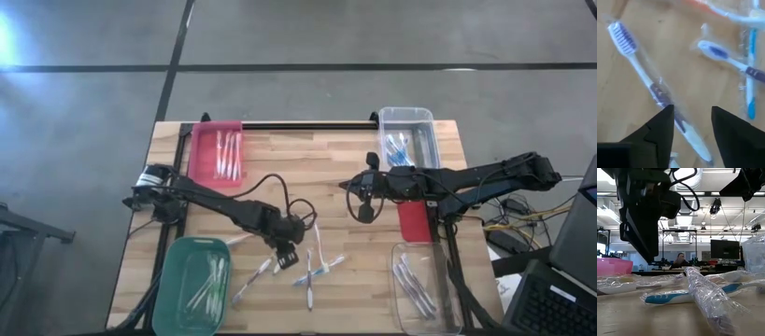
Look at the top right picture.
Horizontally, the purple toothbrush near (654, 88) is offset from the gripper to the left.
Ignoring sideways offset, the purple toothbrush near (654, 88) is ahead of the fingertips along the approach axis by 1.8 in.
